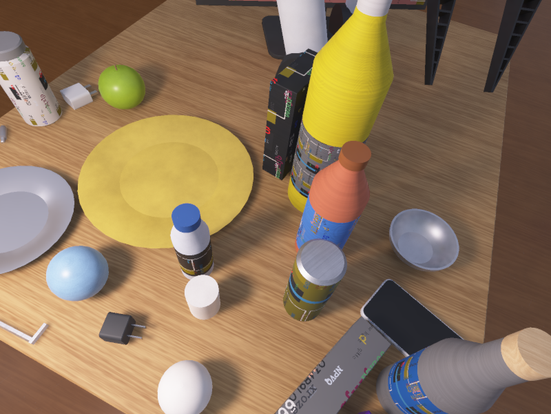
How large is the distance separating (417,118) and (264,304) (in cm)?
49.4

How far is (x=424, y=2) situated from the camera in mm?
786

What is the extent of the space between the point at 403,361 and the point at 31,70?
643 millimetres

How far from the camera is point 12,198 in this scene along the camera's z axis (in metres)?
0.506

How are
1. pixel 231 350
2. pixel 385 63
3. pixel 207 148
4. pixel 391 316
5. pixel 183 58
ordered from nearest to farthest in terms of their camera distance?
pixel 385 63
pixel 231 350
pixel 391 316
pixel 207 148
pixel 183 58

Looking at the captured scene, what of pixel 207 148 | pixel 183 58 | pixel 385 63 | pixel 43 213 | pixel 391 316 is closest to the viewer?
pixel 385 63

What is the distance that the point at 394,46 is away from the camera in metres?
0.839

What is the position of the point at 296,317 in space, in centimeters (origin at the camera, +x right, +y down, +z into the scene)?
(2.7, 13.9, 43.6)

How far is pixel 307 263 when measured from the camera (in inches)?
13.68

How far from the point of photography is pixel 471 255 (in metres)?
0.528

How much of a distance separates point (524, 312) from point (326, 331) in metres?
1.084

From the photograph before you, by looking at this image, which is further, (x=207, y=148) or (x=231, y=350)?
(x=207, y=148)

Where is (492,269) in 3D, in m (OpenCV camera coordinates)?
(0.790, 0.227, 1.252)

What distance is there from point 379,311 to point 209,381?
0.759ft

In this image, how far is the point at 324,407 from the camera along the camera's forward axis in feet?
1.192

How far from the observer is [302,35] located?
1.689ft

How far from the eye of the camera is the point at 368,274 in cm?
49.4

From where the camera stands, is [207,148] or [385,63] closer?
[385,63]

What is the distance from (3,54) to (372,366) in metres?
0.635

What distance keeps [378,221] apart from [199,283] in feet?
0.971

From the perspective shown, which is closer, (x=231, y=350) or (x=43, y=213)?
(x=231, y=350)

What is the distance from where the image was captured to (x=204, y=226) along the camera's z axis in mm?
396

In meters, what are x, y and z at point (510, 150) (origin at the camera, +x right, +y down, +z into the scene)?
(1.102, -0.267, 1.618)
